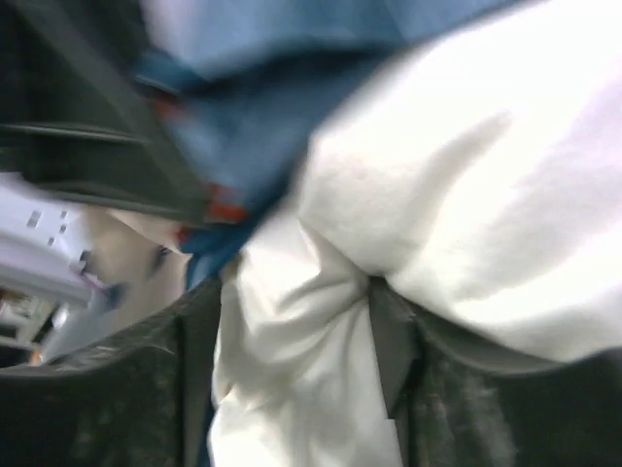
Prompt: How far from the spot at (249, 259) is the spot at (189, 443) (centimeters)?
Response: Looks like 6.0 cm.

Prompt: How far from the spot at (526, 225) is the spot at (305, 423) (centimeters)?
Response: Looks like 9.5 cm.

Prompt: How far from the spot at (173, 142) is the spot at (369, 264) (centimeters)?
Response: Looks like 7.0 cm.

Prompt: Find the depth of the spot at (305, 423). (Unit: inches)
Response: Approximately 5.1 in.

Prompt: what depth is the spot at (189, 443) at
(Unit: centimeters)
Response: The depth is 10.0 cm.

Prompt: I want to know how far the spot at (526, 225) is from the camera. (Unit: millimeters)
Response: I'd say 82 mm.

